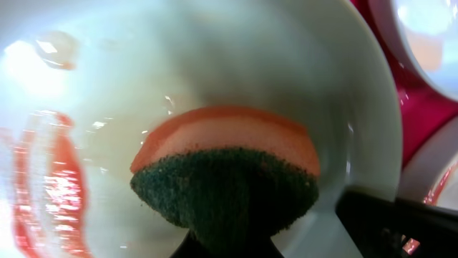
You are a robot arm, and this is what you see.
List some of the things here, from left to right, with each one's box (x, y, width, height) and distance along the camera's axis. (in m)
1. white bowl: [0, 0, 401, 258], 0.079 m
2. white bowl: [369, 0, 89, 100], 0.108 m

